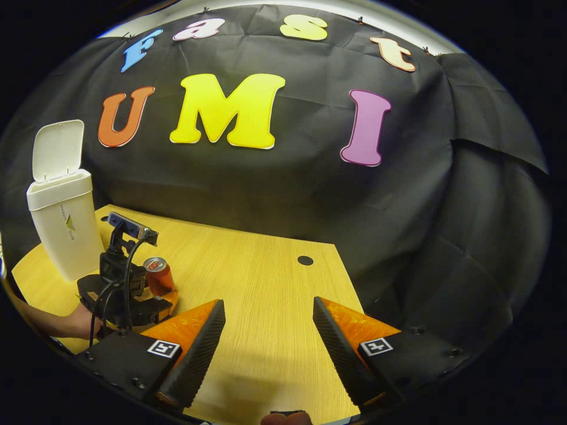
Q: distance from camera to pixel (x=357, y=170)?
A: 589 millimetres
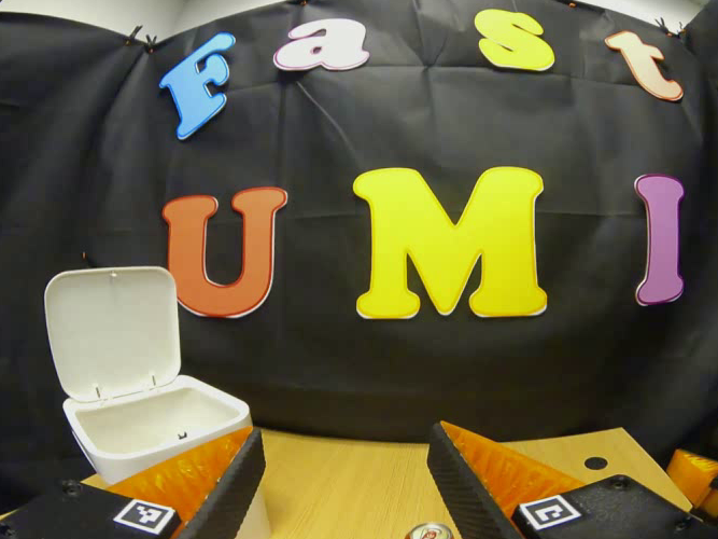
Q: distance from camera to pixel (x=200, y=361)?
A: 671 millimetres
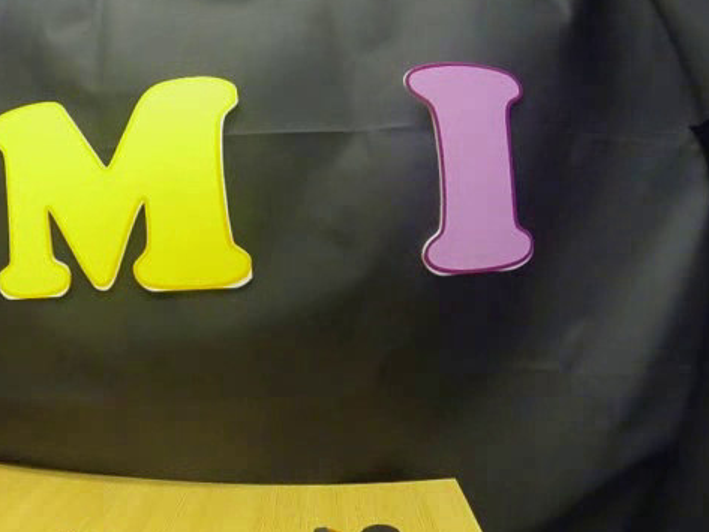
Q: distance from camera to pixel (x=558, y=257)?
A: 629 millimetres
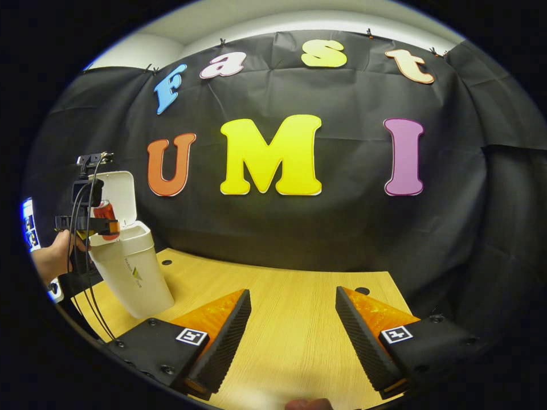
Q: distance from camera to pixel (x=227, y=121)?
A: 624 millimetres
